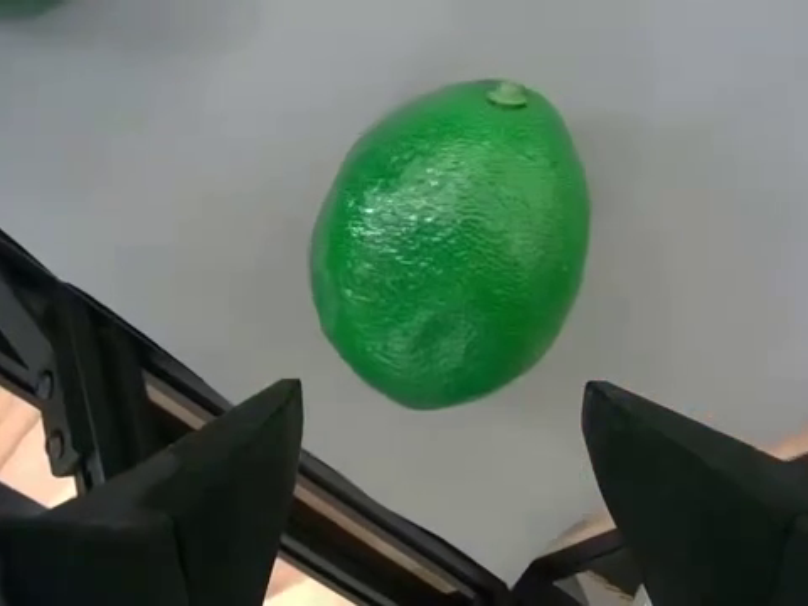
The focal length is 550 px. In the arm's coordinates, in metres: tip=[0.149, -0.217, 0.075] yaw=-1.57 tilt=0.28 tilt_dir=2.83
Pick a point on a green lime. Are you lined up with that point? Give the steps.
Green lime: at (450, 243)
Going straight down, the gripper lands at: (446, 361)
Gap right in the picture ≈ -0.001 m
Gap up in the picture ≈ 0.026 m
Picture right, in the arm's axes = (cos(yaw), sin(yaw)) = (cos(-1.57), sin(-1.57)) = (0.001, -1.000)
Picture up, in the arm's axes = (-sin(yaw), cos(yaw)) = (1.000, 0.001)
Move = gap right · picture right + gap up · picture up = -0.001 · (0.001, -1.000) + 0.026 · (1.000, 0.001) = (0.026, 0.001) m
Goal = tip + move = (0.149, -0.217) + (0.026, 0.001) = (0.175, -0.216) m
Length of the move = √(0.026² + 0.001²) = 0.026 m
Lined up (within 0.02 m)? 0.026 ≥ 0.02, so no
